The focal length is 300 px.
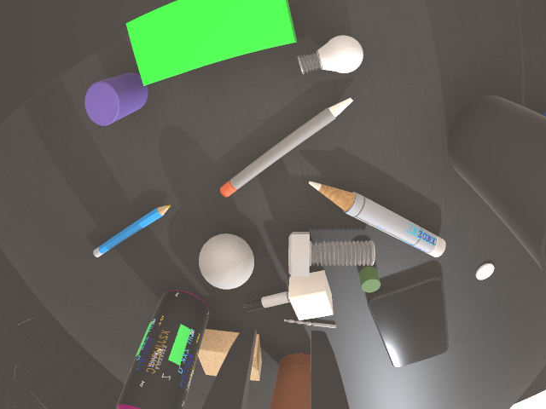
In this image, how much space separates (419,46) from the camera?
0.15 m

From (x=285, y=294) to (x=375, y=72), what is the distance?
19.6cm

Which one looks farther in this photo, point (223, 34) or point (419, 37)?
point (419, 37)

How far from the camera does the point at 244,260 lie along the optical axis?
0.690 feet

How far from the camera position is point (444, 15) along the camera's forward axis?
0.452 ft

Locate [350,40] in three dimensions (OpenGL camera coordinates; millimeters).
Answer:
(40, 89, -141)

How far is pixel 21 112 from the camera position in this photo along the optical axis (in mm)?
197

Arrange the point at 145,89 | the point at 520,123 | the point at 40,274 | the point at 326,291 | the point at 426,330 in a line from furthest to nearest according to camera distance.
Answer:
the point at 40,274 > the point at 426,330 > the point at 326,291 > the point at 145,89 > the point at 520,123

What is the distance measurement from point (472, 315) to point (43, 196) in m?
0.48

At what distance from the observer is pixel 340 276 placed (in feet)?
0.82

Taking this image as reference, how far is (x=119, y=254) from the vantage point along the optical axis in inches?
10.45

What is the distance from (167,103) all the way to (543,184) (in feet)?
0.72

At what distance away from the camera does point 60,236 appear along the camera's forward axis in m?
0.27

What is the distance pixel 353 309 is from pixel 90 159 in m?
0.28

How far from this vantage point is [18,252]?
295mm

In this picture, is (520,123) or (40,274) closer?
(520,123)

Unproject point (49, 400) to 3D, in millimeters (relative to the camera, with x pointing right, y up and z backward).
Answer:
(-400, -337, -337)
